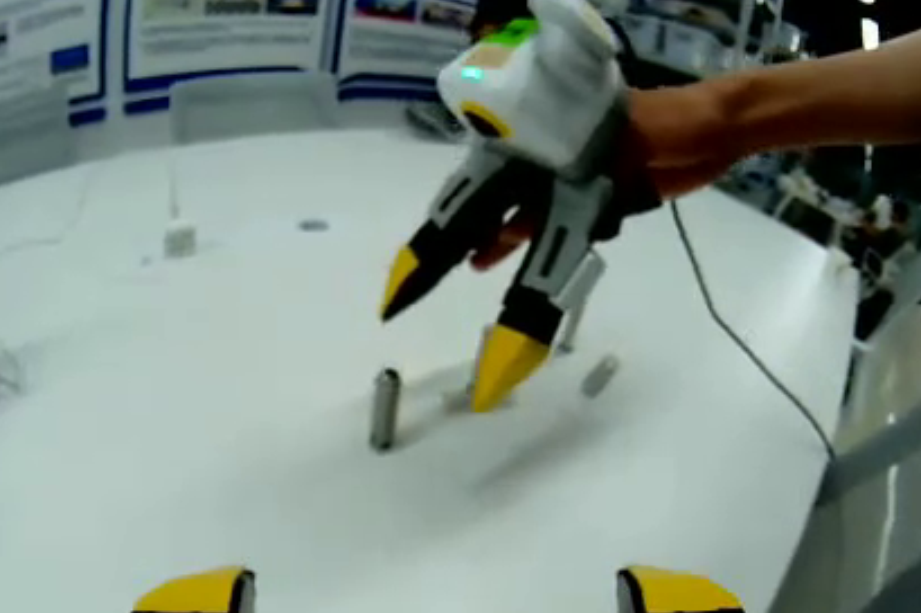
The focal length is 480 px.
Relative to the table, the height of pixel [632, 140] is 205 mm.
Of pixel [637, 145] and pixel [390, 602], pixel [637, 145] is higher.
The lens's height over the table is 226 mm.
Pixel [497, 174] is 165 mm above the table.
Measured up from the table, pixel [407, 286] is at 91 mm.
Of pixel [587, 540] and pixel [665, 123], pixel [665, 123] is higher.
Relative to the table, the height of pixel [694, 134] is 219 mm.
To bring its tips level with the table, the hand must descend 112 mm.
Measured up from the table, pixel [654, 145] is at 206 mm.
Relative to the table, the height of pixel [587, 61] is 236 mm.
